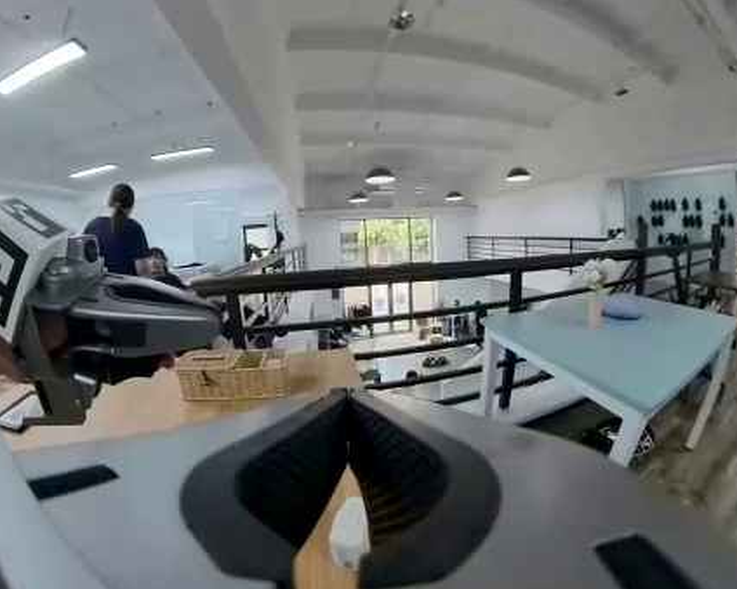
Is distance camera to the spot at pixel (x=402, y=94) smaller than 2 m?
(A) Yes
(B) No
B
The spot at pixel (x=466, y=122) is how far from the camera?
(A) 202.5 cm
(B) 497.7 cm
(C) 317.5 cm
B
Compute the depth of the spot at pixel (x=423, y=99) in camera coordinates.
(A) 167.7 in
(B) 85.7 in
A
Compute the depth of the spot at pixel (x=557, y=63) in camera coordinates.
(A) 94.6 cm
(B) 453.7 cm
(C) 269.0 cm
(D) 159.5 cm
C
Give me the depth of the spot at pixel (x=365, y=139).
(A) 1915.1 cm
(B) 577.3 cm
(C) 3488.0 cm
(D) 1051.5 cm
B
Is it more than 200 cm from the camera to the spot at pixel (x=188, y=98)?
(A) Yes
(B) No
A
